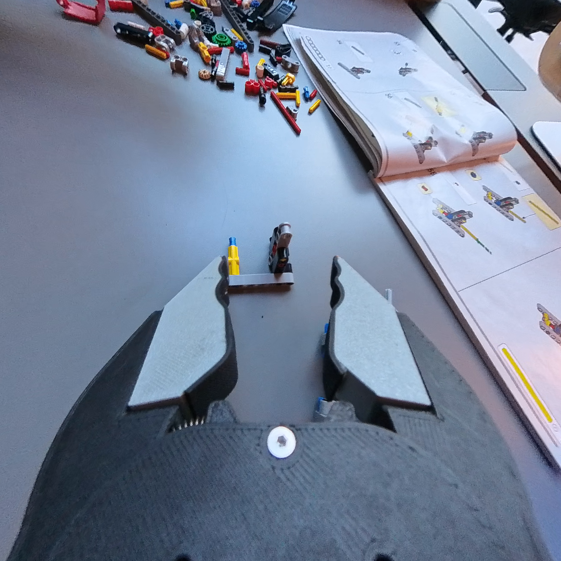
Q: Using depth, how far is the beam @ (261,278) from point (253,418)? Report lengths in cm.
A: About 9.0 centimeters.
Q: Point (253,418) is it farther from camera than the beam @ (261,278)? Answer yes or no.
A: No.
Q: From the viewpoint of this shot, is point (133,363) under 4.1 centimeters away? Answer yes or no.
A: No.
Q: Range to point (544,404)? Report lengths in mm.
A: About 176 millimeters.
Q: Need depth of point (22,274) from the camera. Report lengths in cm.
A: About 15.1 centimeters.
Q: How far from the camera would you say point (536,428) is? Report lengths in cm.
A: About 16.6 centimeters.
